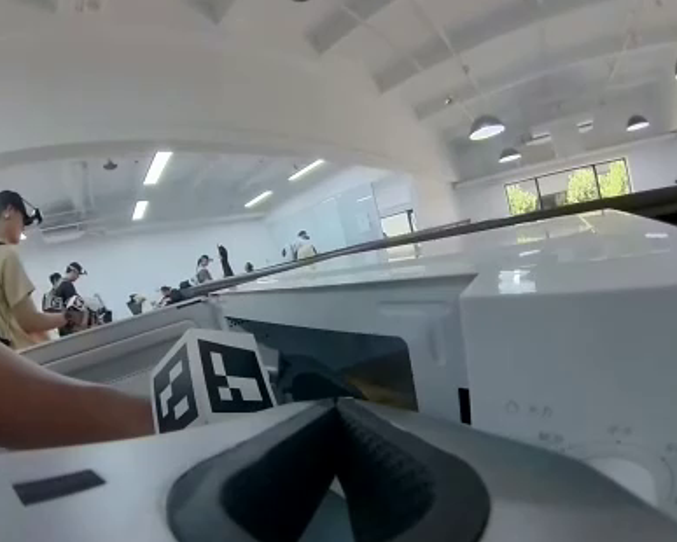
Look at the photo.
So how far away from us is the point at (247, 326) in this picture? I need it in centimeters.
35.9 centimeters
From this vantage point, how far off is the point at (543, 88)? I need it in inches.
140.1 inches
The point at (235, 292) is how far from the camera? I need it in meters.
0.287 meters
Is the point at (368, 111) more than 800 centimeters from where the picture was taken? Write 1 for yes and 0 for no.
0
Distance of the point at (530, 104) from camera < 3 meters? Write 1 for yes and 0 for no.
0
